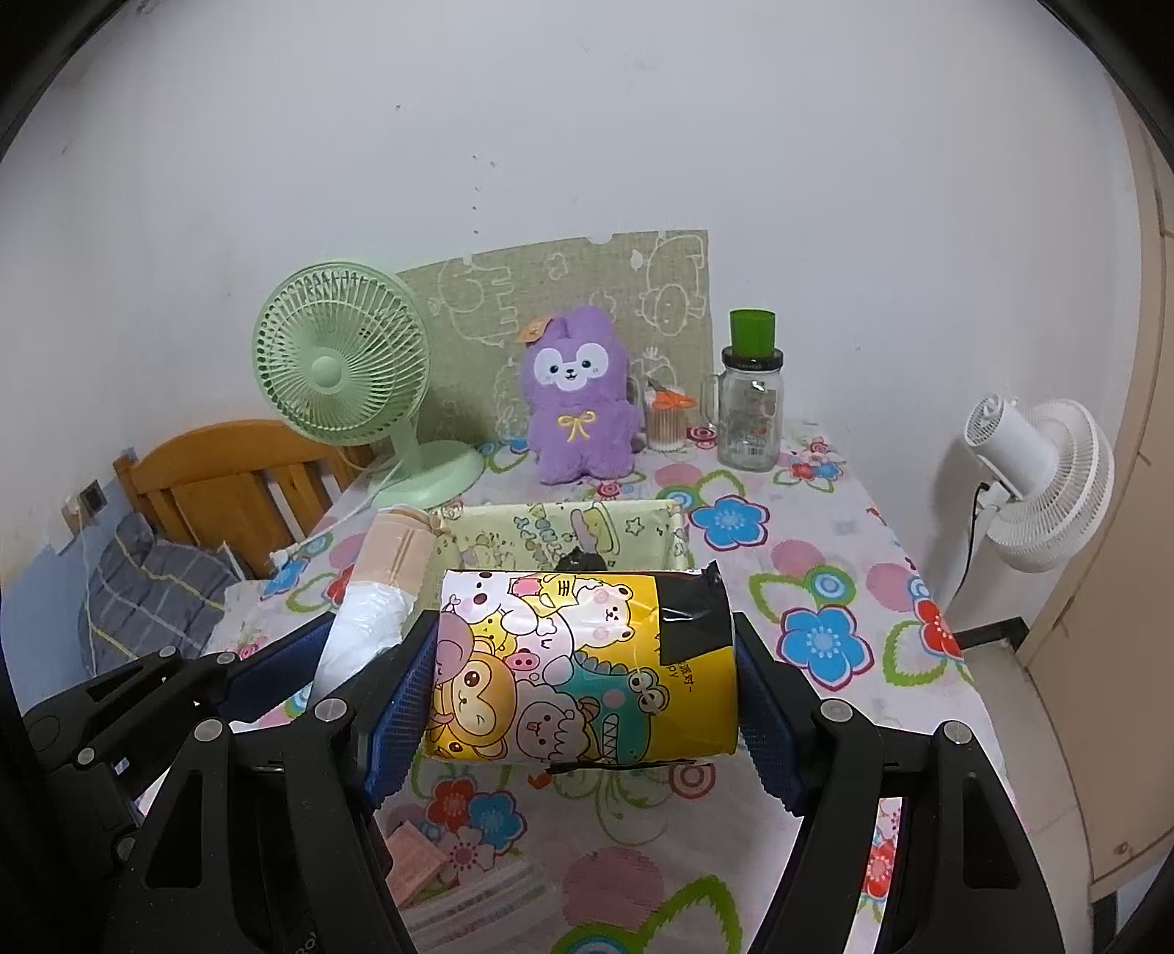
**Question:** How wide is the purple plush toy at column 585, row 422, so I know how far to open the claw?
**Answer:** 12.1 cm

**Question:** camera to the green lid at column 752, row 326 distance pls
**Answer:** 43.9 cm

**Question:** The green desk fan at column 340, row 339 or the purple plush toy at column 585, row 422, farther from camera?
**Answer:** the purple plush toy

